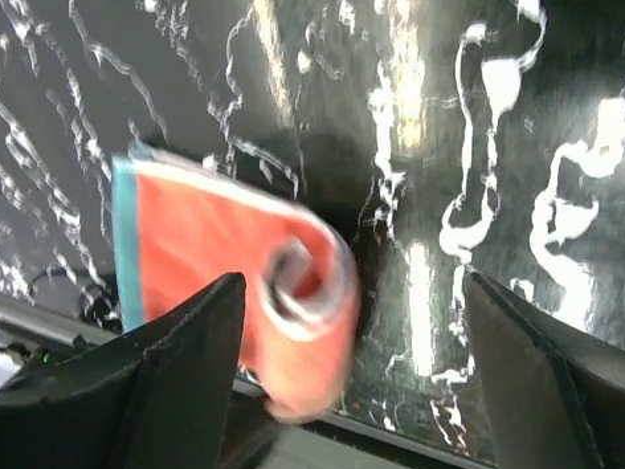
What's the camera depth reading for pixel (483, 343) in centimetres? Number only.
12.5
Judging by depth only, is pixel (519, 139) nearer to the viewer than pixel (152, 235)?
Yep.
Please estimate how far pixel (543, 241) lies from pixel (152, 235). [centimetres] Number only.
22.5
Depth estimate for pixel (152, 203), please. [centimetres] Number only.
31.0
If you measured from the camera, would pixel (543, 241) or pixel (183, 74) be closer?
pixel (543, 241)
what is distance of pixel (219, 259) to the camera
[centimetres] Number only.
30.7
